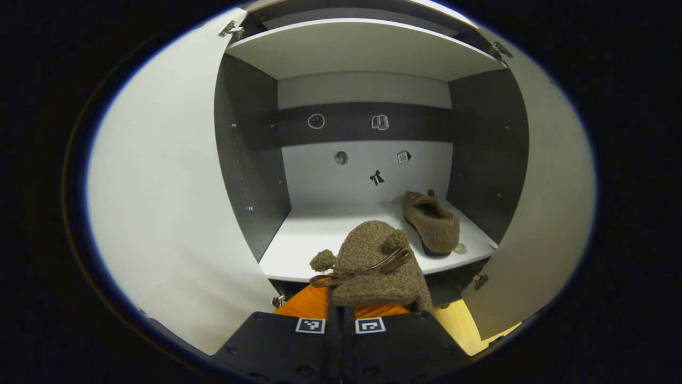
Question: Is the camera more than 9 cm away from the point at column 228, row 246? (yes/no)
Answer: yes

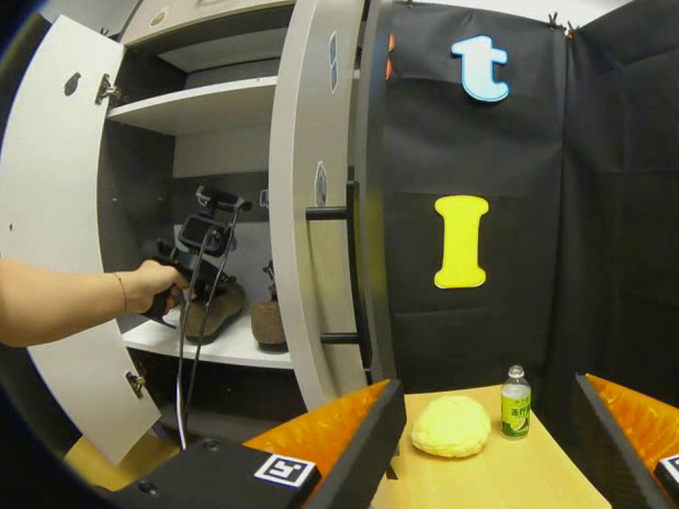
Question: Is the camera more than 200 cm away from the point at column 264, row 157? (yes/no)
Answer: no

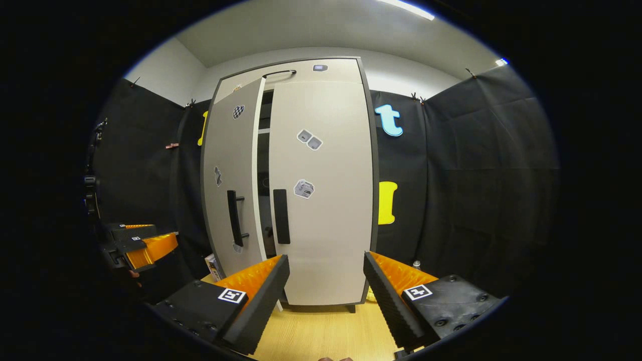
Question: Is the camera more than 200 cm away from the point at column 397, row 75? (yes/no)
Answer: no

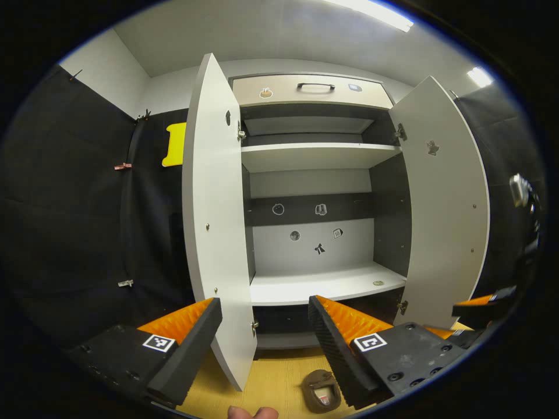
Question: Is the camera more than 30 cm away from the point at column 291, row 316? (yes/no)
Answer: yes

